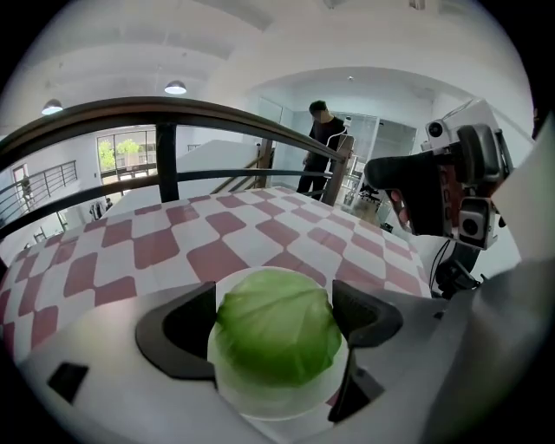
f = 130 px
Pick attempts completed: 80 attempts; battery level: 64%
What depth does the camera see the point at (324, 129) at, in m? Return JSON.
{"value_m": 1.159}
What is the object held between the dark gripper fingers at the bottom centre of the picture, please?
A green cabbage.
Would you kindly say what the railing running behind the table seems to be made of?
The railing seems to have a wooden top rail with dark metal parts below.
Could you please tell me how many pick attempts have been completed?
80 pick attempts have been completed.
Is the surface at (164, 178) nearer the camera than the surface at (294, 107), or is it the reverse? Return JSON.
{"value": "surface at (164, 178)"}
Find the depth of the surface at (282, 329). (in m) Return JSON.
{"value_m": 0.075}
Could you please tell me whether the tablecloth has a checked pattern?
Yes, it does.
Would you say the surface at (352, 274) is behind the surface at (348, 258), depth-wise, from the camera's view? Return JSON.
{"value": false}
